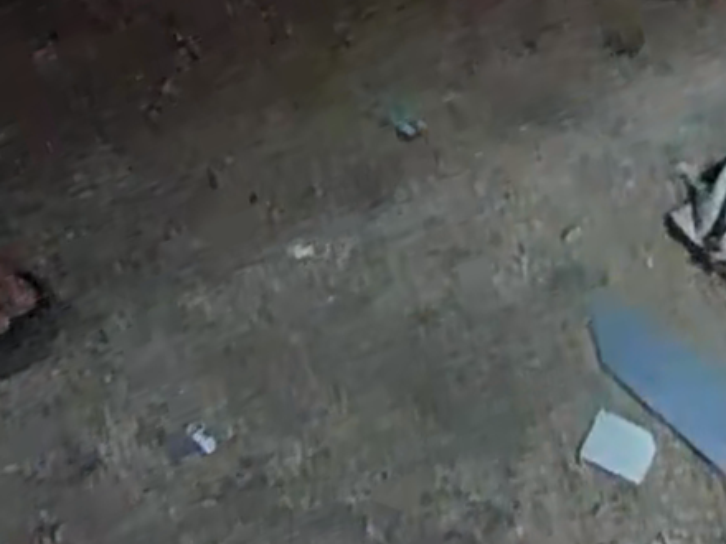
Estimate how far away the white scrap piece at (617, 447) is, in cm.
98.0
